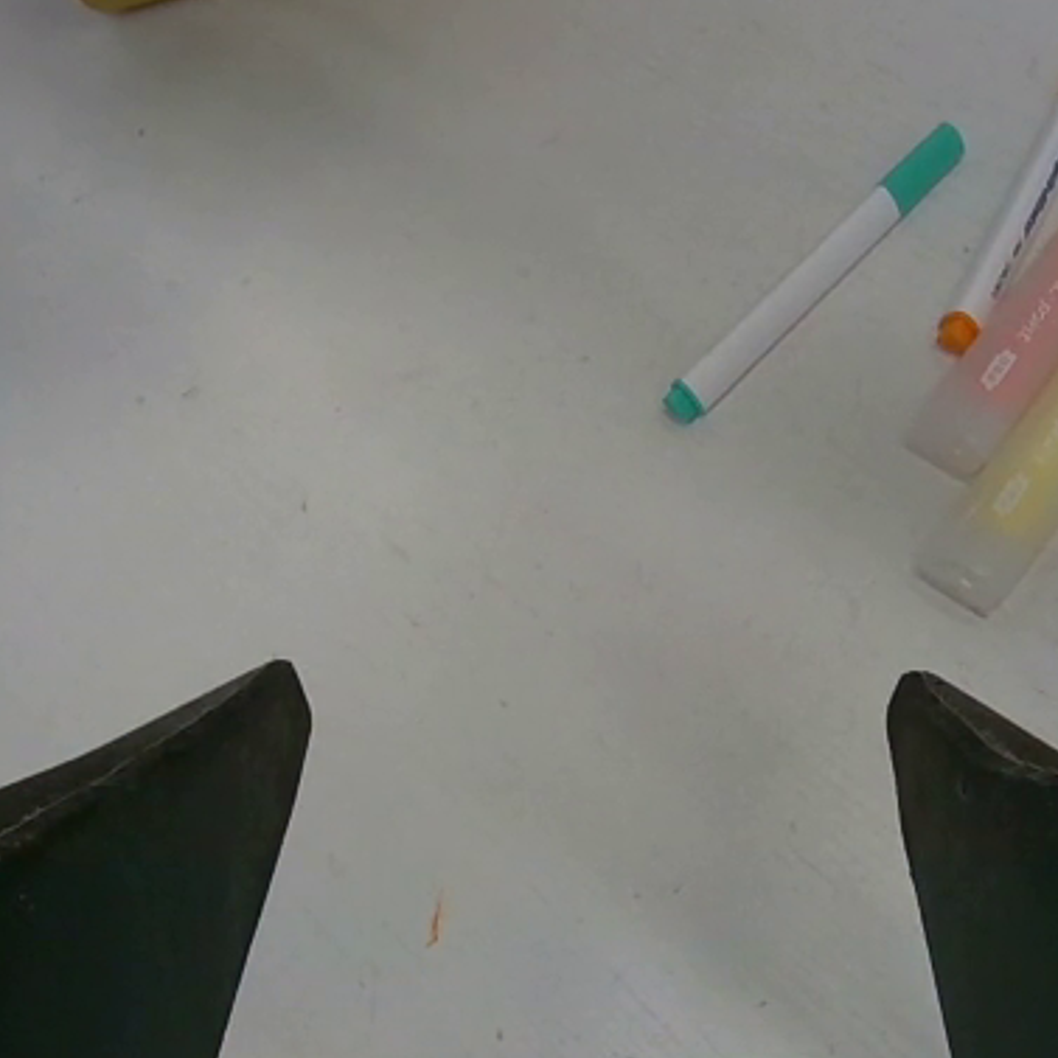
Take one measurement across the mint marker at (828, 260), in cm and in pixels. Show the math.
Physical size ≈ 12.4 cm
Edges: (671, 416), (959, 132)
Apparent size = √((959 - 671)² + (416 - 132)²) = 404 px
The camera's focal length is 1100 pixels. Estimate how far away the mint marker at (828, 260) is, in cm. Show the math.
Distance from the camera = focal length · physical size / apparent size = 1100 · 12.4 / 404 = 33.8 cm
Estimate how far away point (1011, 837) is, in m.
0.103
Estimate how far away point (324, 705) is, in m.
0.322
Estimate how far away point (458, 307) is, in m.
0.360
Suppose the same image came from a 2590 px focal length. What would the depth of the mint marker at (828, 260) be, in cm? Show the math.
Distance from the camera = focal length · physical size / apparent size = 2590 · 12.4 / 404 = 79.5 cm
